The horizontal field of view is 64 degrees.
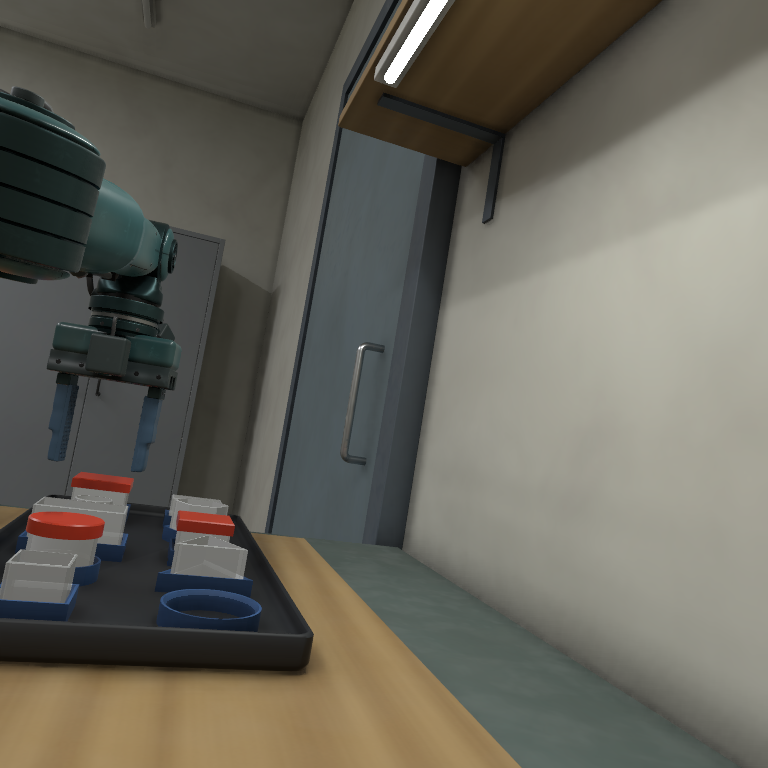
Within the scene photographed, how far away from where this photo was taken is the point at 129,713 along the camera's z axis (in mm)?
281

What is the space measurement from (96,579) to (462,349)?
55.5 cm

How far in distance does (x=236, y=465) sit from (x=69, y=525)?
296.9cm

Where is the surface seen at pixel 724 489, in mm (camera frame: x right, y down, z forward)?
(228, 71, 414)

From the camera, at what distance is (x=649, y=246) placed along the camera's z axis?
0.529 metres

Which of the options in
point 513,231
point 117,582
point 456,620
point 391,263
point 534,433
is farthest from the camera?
point 391,263

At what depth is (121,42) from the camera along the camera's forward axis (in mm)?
3008

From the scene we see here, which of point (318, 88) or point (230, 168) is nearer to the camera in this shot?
point (318, 88)

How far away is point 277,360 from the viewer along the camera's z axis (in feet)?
8.745

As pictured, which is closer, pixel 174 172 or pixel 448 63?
pixel 448 63

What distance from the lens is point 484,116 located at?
813 millimetres

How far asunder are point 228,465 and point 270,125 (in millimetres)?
1893

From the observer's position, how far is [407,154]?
117.5cm

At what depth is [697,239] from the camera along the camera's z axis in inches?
18.82

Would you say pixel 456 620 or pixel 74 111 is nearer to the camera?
pixel 456 620

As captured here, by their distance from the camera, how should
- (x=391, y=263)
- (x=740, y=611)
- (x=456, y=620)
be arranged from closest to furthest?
(x=740, y=611)
(x=456, y=620)
(x=391, y=263)

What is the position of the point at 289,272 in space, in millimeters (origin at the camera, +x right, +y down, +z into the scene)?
(-433, -511, 2826)

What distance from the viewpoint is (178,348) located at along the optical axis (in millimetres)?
621

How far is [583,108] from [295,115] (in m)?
3.099

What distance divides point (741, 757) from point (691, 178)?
1.347 feet

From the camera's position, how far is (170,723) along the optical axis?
0.278 metres

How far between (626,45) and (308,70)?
271.9 cm

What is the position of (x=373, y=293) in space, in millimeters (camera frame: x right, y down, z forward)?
(-21, -180, 1225)
